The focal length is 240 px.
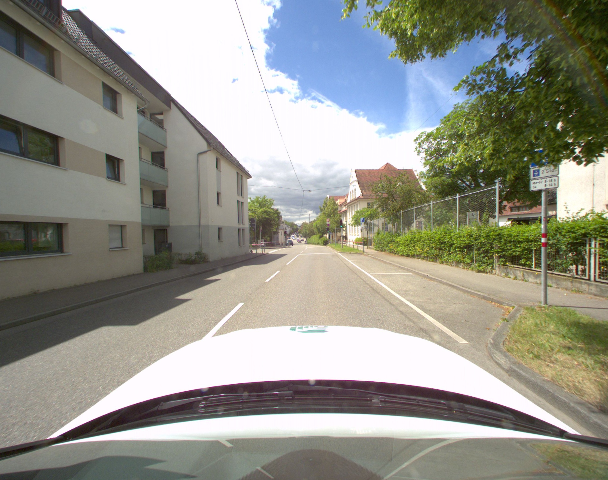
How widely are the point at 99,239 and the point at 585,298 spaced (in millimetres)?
14593

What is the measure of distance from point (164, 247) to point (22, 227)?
811 centimetres

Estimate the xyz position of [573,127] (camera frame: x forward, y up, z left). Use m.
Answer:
(2.40, 1.14, -2.77)

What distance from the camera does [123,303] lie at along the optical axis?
6.24 metres

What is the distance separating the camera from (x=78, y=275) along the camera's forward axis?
8387 mm

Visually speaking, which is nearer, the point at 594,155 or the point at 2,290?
the point at 594,155

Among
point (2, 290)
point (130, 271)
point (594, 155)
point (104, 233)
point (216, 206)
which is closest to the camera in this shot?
point (594, 155)

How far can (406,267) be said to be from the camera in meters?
11.2

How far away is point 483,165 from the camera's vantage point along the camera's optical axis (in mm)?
2902

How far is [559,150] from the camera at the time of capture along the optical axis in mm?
2495

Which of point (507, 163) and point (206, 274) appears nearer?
point (507, 163)

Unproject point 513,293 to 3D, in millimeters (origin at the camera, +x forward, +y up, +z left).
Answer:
(5699, -1285, -5048)

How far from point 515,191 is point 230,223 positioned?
31.7m

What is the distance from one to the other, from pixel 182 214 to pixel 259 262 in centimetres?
657

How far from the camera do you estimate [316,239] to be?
58.5 m

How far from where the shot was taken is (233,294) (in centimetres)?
676

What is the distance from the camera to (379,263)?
1426 cm

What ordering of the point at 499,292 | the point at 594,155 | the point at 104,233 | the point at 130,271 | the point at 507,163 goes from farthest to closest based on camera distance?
the point at 130,271 > the point at 104,233 > the point at 499,292 > the point at 507,163 > the point at 594,155

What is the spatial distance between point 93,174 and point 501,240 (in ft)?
48.7

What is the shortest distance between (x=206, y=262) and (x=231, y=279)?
822cm

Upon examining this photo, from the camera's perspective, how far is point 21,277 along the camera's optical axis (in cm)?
677

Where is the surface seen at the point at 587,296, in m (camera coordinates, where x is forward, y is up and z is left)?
(5.14, -1.21, -6.19)

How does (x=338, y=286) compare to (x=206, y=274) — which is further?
(x=206, y=274)
